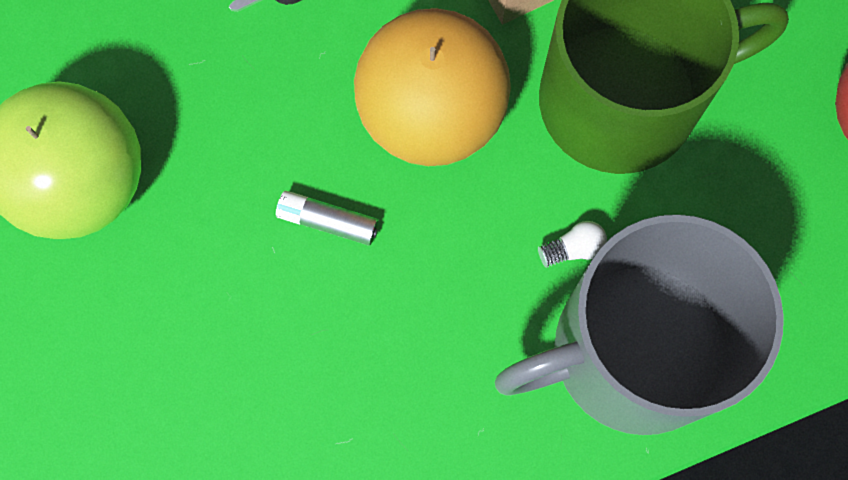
At what distance from the camera does point (x=607, y=362) appear? (in cm) Round it.
I'd estimate 55 cm.

Is the battery near (x=327, y=218) more distant from the camera than 80 cm?
no

What's the depth of point (x=571, y=116) in this frame? (in cm) Round it.
About 54 cm from the camera.

So how much further back is point (x=412, y=0) than point (x=590, y=365), then? (in cm) Round it.
It's 13 cm deeper.

I'd like the distance from the camera to the bulb near (x=574, y=244). (in cm) Round it.
I'd say 55 cm.

Can you estimate how far the battery near (x=327, y=218) is from the bulb near (x=574, y=244)? (in cm) Round it.
Looks like 12 cm.

What is the depth value of the mug near (x=642, y=74)? (in cm) Round it.
Close to 59 cm.

